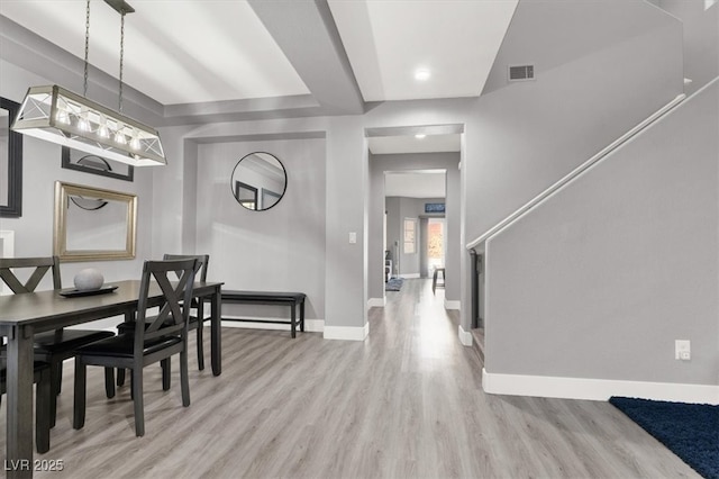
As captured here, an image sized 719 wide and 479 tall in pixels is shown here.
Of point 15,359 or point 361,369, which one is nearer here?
point 15,359

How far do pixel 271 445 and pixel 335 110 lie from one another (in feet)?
11.5

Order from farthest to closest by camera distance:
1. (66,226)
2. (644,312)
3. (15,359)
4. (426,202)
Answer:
(426,202), (66,226), (644,312), (15,359)

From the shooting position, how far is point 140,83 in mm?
3934

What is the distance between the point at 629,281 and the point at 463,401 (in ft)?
4.93

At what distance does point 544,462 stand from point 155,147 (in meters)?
3.66

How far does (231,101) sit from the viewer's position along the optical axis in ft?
14.4

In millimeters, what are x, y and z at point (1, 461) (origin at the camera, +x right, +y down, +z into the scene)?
(-1831, 1135, 1833)

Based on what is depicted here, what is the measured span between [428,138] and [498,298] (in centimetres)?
340

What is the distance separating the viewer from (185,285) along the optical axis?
2576 millimetres

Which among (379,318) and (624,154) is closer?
(624,154)

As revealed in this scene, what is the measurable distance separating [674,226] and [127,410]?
406 cm

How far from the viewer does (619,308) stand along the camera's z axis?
263 centimetres

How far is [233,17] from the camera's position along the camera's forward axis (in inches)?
109

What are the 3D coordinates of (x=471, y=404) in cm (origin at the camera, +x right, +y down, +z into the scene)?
(81, 119, 258)

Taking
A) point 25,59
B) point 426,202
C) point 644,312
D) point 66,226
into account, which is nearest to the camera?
point 644,312

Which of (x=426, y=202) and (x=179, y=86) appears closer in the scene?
(x=179, y=86)

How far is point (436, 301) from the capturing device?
24.2ft

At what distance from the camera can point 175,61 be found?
3439 mm

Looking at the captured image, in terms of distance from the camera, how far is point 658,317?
259 centimetres

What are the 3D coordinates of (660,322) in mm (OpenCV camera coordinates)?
(2169, 596, 2586)

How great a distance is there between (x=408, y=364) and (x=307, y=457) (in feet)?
5.53

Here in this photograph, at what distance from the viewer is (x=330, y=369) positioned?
331cm
